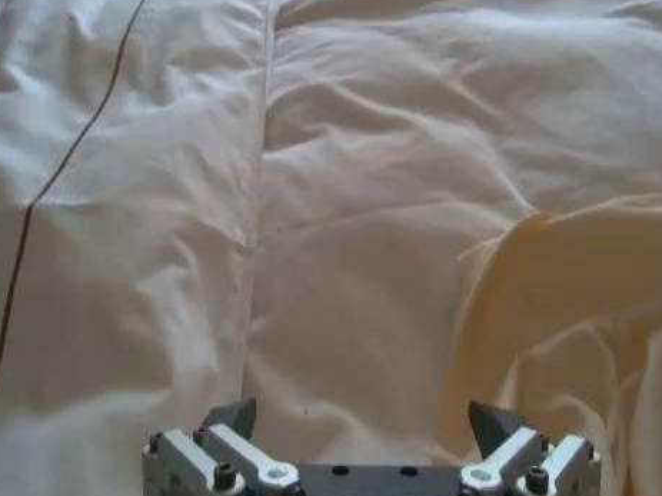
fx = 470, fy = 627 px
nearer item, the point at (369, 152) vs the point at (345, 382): the point at (345, 382)
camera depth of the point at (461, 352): 334 mm
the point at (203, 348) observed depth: 326 mm
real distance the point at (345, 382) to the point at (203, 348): 102 mm
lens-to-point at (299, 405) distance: 329 mm
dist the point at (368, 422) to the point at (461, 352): 78 mm
